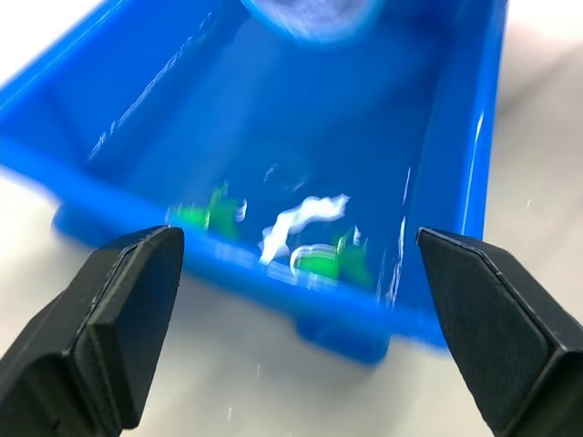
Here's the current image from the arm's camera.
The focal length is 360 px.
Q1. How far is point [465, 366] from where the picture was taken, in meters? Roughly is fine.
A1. 0.08 m

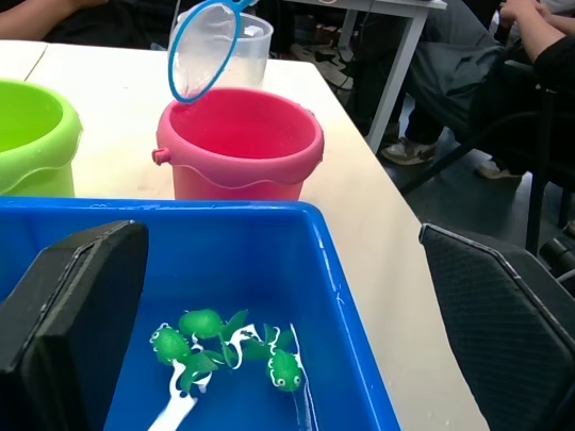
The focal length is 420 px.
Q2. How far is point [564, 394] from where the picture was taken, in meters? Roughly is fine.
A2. 0.06 m

